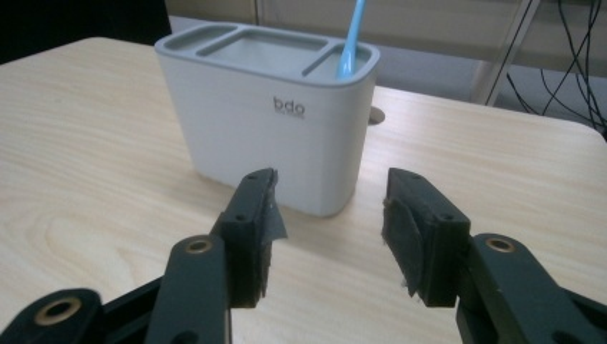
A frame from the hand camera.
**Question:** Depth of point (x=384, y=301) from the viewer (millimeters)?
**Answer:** 190 mm from the camera.

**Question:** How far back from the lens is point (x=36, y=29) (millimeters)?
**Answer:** Roughly 1138 mm.

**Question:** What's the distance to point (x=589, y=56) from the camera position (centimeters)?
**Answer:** 110.6 cm.

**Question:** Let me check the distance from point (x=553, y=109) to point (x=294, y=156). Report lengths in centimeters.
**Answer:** Best guess: 186.7 cm.

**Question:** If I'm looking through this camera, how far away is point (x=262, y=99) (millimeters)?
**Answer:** The depth is 186 mm.

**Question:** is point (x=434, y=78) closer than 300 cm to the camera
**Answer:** yes

